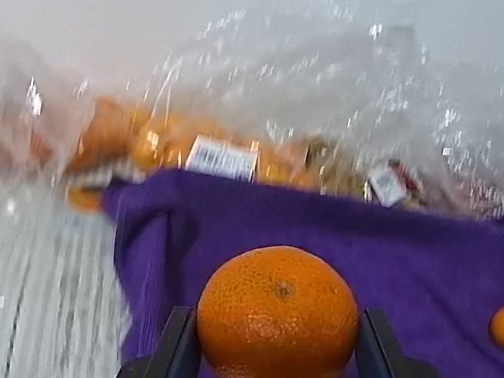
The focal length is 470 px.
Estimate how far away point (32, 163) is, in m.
0.295
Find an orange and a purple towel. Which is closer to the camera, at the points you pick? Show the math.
Orange: at (275, 312), depth ~ 11.0 cm
Purple towel: at (437, 275), depth ~ 37.5 cm
Comparison: 11.0 < 37.5
Answer: orange
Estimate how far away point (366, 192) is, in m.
0.418
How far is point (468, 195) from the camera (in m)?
0.463
